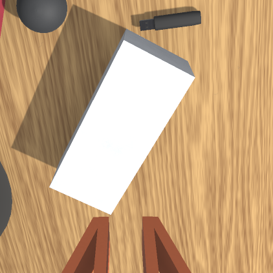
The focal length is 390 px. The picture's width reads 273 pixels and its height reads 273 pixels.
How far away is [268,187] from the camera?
0.40 meters

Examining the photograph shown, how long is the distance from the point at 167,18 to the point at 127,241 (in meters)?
0.24

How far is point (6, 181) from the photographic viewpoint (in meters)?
0.38

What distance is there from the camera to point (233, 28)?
330 millimetres

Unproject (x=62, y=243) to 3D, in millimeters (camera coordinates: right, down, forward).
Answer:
(-83, 120, 429)

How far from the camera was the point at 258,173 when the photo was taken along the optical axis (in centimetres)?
38.8

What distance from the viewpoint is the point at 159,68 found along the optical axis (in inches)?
11.51

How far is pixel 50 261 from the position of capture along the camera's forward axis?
44.0 cm

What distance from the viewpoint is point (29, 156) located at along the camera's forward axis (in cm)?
38.3

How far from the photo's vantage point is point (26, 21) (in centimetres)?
29.5

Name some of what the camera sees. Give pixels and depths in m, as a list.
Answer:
- ball [41, 6]: 0.286 m
- block [122, 122]: 0.311 m
- plug [171, 20]: 0.317 m

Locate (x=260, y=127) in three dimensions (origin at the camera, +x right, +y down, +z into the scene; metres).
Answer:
(0.116, -0.009, 0.367)
